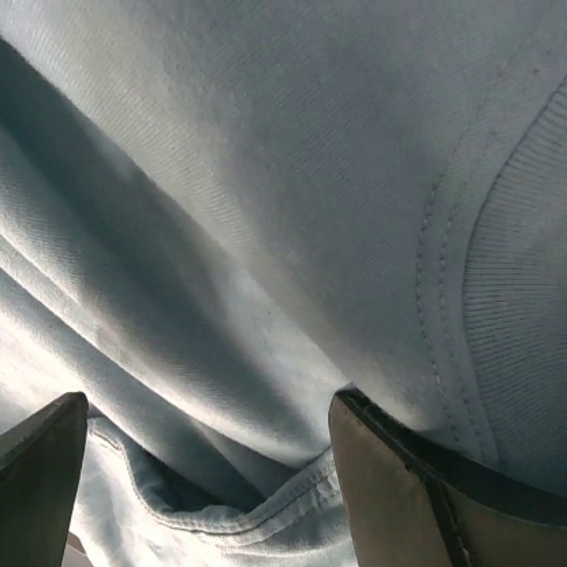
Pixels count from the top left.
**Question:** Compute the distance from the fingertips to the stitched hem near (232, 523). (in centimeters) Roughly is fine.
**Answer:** 6 cm

